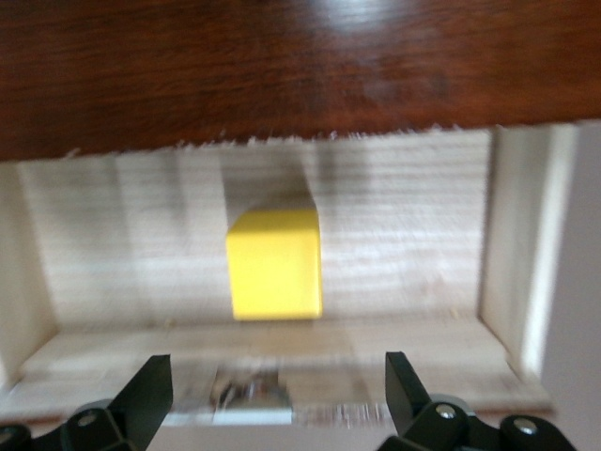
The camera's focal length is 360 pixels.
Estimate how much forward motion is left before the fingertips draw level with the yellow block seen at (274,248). Something like 0.033 meters.
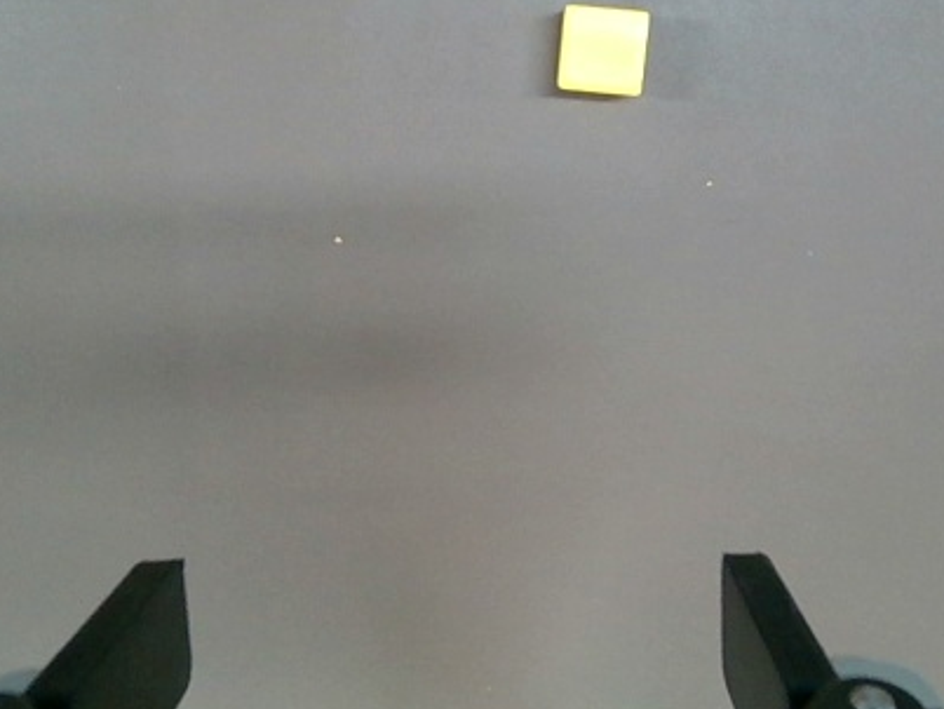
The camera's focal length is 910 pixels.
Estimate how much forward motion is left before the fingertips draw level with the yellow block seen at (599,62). Something like 0.390 meters.
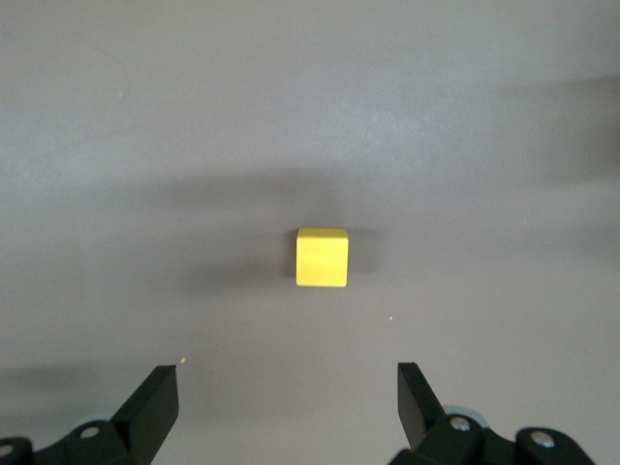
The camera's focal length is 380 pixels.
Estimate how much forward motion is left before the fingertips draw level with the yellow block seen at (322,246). Something like 0.205 meters.
